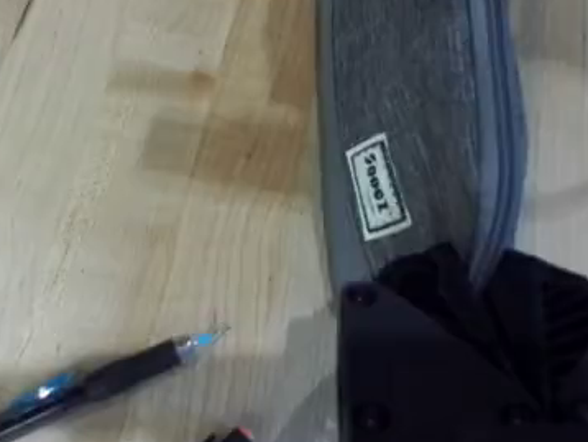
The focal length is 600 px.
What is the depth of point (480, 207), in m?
0.20
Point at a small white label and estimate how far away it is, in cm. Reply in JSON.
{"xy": [372, 188], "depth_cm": 22.3}
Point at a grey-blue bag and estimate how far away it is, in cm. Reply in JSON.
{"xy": [413, 127], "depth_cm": 20.9}
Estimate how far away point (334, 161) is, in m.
0.25
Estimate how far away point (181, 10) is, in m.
0.29
